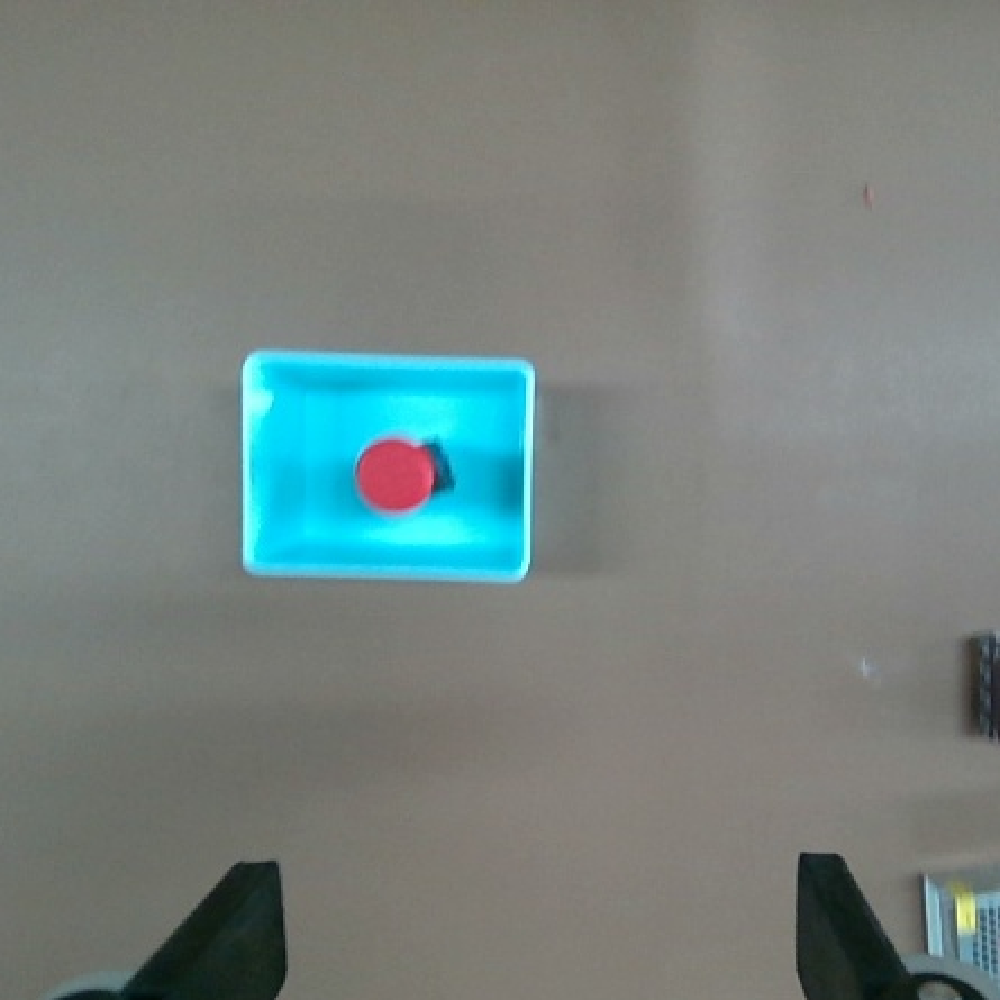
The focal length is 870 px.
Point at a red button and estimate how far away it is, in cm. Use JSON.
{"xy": [396, 473], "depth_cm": 42.4}
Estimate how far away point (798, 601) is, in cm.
51.8
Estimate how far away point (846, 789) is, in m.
0.53
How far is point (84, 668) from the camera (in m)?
0.51
